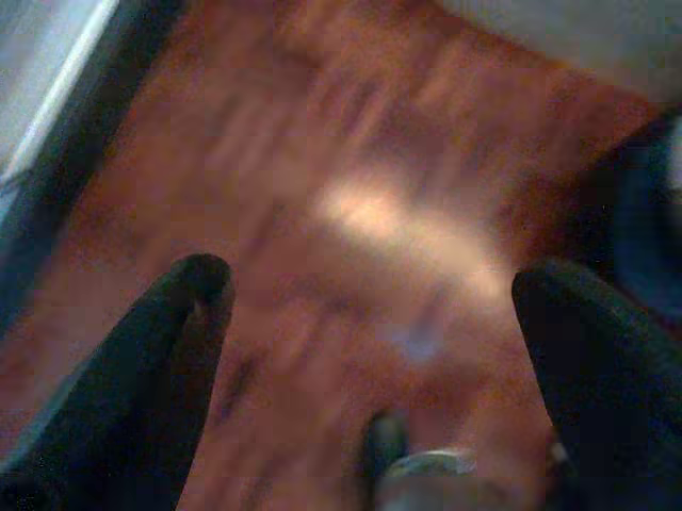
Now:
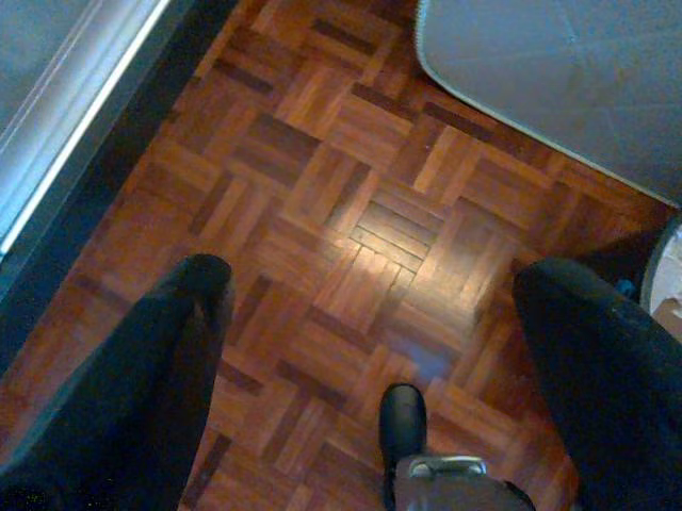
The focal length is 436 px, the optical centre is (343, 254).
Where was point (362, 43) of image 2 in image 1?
out of view
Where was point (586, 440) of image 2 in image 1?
on the gripper
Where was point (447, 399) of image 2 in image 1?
hidden
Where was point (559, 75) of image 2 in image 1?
out of view
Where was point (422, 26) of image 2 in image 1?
out of view
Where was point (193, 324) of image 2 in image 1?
on the gripper
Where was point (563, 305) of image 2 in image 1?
on the gripper
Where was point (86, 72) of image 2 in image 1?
out of view
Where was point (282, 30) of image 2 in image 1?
out of view
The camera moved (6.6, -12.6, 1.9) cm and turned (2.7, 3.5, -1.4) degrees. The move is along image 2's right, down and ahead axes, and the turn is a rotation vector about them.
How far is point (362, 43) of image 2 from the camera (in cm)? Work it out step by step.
In image 1: out of view, so can't triangulate
Estimated depth ≈ 73.5 cm
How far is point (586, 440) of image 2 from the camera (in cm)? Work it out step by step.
In image 1: it moves with the camera, so can't triangulate
Estimated depth ≈ 7.4 cm
